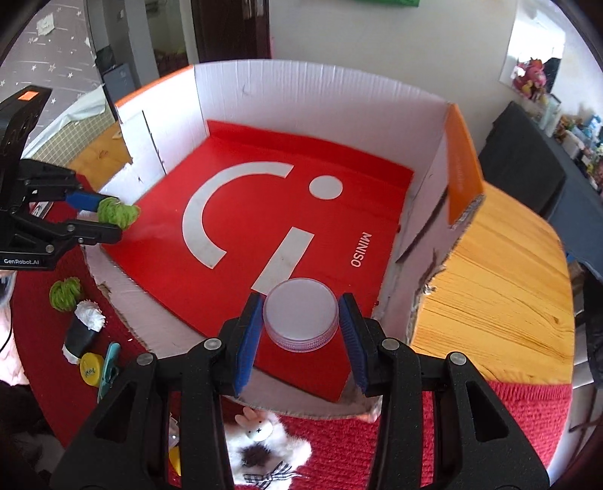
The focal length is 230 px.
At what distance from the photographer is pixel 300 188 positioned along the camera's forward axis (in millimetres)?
201

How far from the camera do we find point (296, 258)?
166mm

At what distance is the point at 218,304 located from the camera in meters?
0.148

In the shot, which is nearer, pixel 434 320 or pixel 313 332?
pixel 313 332

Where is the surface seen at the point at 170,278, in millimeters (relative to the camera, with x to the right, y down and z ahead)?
(-101, 25, 157)

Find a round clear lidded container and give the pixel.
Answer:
(300, 314)

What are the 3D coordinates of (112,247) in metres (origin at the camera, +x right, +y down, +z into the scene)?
(-0.183, 0.002, 0.169)

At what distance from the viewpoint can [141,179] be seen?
20.3 cm

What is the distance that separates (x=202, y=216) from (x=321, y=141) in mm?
129

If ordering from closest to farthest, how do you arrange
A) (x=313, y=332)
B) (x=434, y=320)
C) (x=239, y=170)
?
1. (x=313, y=332)
2. (x=434, y=320)
3. (x=239, y=170)

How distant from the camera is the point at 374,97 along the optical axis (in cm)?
15.2

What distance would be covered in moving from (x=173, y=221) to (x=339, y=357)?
17.6 cm

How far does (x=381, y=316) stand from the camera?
144 millimetres

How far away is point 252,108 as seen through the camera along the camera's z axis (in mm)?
197

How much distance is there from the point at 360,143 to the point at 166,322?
0.213 metres

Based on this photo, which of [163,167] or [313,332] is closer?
[313,332]

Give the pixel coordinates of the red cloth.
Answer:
(534, 416)

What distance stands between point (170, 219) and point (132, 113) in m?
0.119

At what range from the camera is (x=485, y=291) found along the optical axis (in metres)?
0.157
